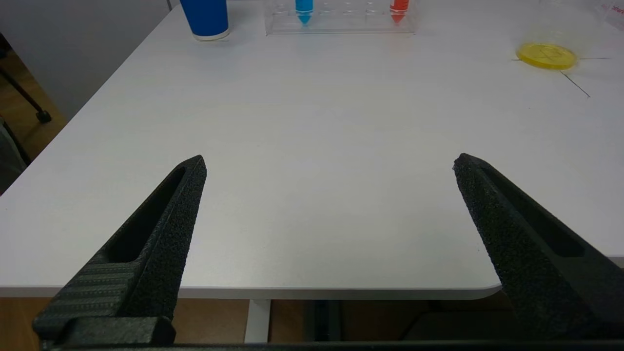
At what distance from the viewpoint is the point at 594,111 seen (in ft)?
1.217

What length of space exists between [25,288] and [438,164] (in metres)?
0.366

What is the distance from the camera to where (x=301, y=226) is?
0.273 m

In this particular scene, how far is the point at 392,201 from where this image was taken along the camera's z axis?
11.38 inches

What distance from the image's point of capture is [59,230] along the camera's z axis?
0.909ft

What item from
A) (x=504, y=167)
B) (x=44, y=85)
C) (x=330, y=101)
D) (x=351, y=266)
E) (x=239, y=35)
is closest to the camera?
(x=351, y=266)

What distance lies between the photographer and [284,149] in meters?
0.338

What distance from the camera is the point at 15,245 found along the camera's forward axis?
26.9 cm

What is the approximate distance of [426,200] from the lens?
28.9cm

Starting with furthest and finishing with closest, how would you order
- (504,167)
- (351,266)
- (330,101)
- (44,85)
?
(44,85)
(330,101)
(504,167)
(351,266)

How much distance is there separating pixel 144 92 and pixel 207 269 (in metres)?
0.287

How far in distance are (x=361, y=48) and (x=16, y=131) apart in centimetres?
216.2

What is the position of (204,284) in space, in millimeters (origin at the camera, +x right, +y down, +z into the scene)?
(-80, 85, 239)

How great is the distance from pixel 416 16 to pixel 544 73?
21.5 centimetres

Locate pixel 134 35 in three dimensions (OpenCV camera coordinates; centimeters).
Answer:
(-41.0, -32.4, 73.4)

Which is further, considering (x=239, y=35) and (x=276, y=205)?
(x=239, y=35)

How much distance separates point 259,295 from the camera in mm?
234

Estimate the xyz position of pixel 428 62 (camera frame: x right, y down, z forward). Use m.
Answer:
(0.171, -0.158, 0.446)

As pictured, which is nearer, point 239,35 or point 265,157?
point 265,157

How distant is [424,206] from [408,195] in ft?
0.057

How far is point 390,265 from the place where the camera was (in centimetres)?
24.7

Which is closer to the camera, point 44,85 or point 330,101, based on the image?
point 330,101

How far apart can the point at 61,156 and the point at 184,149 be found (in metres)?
0.134
